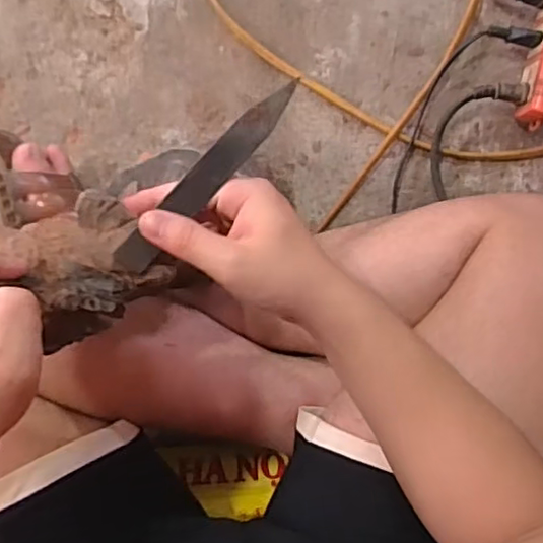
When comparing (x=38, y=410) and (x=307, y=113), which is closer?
(x=38, y=410)

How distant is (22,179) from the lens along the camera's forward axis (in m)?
0.601

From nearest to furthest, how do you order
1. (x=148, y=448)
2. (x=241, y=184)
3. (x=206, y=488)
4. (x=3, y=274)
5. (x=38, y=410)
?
(x=3, y=274)
(x=241, y=184)
(x=38, y=410)
(x=148, y=448)
(x=206, y=488)

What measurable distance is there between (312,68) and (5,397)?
0.456m

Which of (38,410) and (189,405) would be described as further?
(189,405)

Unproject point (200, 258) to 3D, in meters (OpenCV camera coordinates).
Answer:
(-0.039, -0.007, 0.365)

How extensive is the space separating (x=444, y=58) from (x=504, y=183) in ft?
0.472

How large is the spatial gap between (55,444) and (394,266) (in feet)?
0.941

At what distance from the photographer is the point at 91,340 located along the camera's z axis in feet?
1.661

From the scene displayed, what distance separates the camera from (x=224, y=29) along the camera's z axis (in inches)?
25.68

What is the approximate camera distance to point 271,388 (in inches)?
21.77

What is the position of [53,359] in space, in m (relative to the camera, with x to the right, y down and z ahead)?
(-0.159, 0.067, 0.492)

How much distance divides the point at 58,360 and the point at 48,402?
3.2cm

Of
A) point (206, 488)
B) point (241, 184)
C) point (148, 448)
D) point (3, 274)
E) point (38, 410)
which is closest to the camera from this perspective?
point (3, 274)

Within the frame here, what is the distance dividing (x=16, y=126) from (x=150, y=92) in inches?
5.47

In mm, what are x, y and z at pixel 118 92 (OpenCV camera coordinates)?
(-151, -182, 671)

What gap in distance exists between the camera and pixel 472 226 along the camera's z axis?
0.478m

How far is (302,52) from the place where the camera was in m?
0.640

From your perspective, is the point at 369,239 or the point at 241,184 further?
the point at 369,239

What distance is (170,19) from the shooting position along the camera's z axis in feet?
2.160

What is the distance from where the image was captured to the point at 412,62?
2.056 feet

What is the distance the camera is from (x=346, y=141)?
0.642 metres

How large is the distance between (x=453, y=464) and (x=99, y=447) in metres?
0.277
